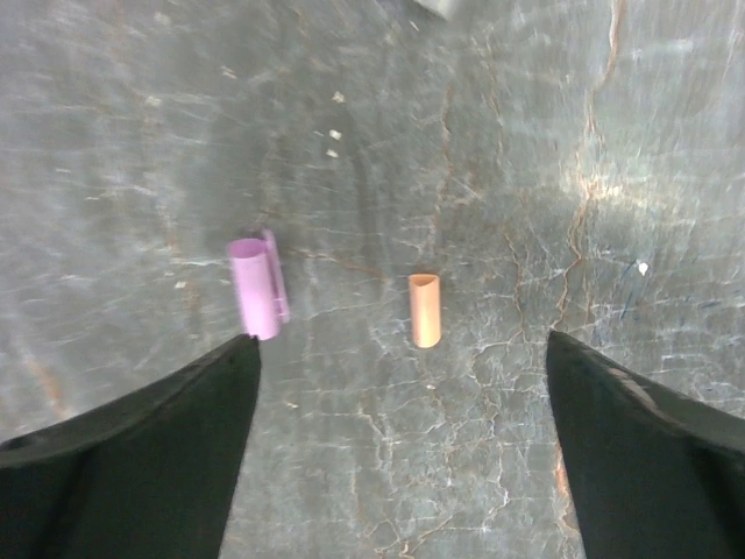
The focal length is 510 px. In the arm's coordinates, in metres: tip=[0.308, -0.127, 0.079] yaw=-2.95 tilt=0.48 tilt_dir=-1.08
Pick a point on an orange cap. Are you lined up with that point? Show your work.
Orange cap: at (423, 282)
Where the gripper would land: (427, 259)
Error right in the image ≈ -0.002 m
Error up in the image ≈ -0.011 m
Image right, in the arm's axes = (cos(yaw), sin(yaw)) = (cos(-2.95), sin(-2.95)) = (-0.982, -0.190)
Image up, in the arm's axes = (-sin(yaw), cos(yaw)) = (0.190, -0.982)
Move = error right * image right + error up * image up = -0.002 * (-0.982, -0.190) + (-0.011) * (0.190, -0.982) = (0.000, 0.011) m
Target = tip + move = (0.308, -0.127) + (0.000, 0.011) = (0.308, -0.116) m
Distance to move = sqrt(0.000^2 + 0.011^2) = 0.011 m
Lined up (within 0.02 m)? 0.011 < 0.02, so yes
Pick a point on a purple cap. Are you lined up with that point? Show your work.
Purple cap: at (257, 278)
Where the gripper would land: (427, 259)
Error right in the image ≈ -0.065 m
Error up in the image ≈ -0.003 m
Image right, in the arm's axes = (cos(yaw), sin(yaw)) = (cos(-2.95), sin(-2.95)) = (-0.982, -0.190)
Image up, in the arm's axes = (-sin(yaw), cos(yaw)) = (0.190, -0.982)
Move = error right * image right + error up * image up = -0.065 * (-0.982, -0.190) + (-0.003) * (0.190, -0.982) = (0.063, 0.015) m
Target = tip + move = (0.308, -0.127) + (0.063, 0.015) = (0.371, -0.112) m
Distance to move = sqrt(0.063^2 + 0.015^2) = 0.065 m
Lined up (within 0.02 m)? 0.065 >= 0.02, so no
